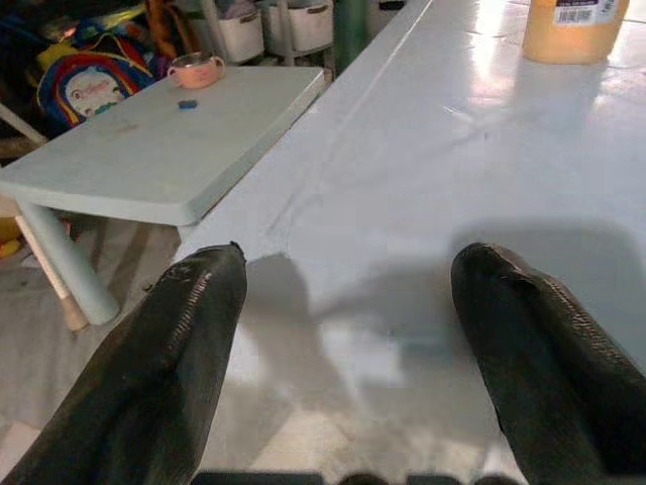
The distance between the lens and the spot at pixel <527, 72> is 9.9 inches.
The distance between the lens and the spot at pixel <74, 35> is 48.9 inches.
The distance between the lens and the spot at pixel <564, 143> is 6.9 inches.
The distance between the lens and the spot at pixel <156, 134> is 35.6 inches.
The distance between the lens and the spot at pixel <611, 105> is 7.9 inches.
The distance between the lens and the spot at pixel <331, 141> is 7.9 inches.
